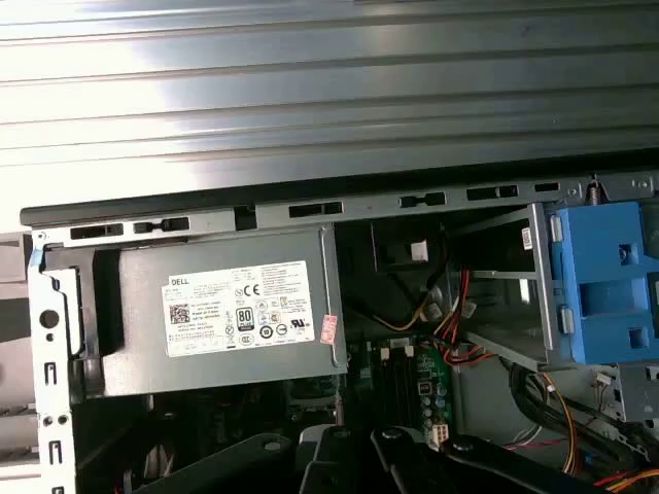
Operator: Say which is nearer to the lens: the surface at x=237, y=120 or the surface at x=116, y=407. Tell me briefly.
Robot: the surface at x=116, y=407
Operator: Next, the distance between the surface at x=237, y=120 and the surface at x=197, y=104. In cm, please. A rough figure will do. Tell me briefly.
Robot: About 4 cm, straight-line.
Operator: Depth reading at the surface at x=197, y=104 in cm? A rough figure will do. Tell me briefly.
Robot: 38 cm.
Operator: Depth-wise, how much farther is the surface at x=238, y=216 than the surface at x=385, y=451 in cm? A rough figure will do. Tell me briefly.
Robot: Depth difference is 11 cm.
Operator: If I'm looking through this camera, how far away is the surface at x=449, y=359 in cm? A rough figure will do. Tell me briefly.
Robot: That's 34 cm.
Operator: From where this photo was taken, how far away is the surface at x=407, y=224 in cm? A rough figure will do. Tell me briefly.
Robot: Around 22 cm.
